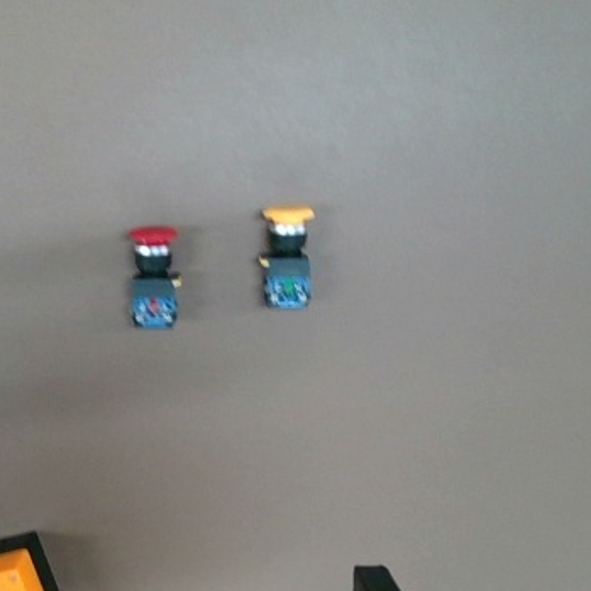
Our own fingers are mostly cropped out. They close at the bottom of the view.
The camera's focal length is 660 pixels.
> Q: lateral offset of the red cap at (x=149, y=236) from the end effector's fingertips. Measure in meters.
left: 0.027 meters
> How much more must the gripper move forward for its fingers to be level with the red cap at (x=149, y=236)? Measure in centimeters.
35.5 centimeters
